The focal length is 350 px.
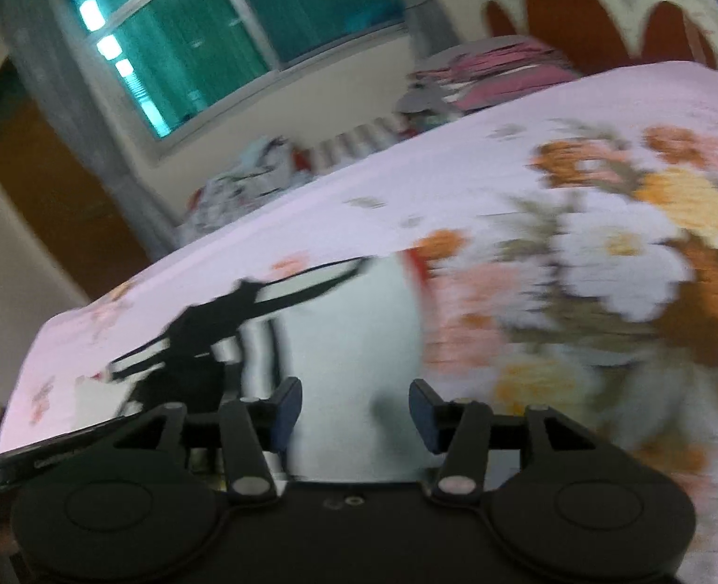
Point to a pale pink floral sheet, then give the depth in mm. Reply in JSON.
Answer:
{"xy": [575, 139], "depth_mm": 346}

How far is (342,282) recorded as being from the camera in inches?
12.88

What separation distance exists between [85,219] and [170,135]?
844 millimetres

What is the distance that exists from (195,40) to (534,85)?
167.2 centimetres

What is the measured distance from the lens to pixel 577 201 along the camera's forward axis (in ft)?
0.914

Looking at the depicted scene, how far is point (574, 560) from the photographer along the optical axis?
0.032 meters

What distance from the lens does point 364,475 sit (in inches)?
7.40

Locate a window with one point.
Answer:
(177, 55)

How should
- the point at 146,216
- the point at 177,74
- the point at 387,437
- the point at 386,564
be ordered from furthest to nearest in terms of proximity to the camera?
the point at 146,216, the point at 177,74, the point at 387,437, the point at 386,564

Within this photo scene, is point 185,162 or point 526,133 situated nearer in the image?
point 526,133

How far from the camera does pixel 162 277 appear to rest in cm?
55.0

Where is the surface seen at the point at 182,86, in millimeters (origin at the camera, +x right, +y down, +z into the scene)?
(-968, -1139, 1501)

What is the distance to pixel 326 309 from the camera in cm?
31.0

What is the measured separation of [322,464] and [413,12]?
6.281 ft

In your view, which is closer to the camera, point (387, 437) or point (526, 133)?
point (387, 437)

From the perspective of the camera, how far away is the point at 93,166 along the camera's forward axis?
1441 millimetres

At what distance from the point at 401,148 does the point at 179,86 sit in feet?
5.624

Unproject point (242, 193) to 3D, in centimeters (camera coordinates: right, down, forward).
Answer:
(-47.0, -39.9, 132.1)

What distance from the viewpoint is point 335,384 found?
0.812 feet
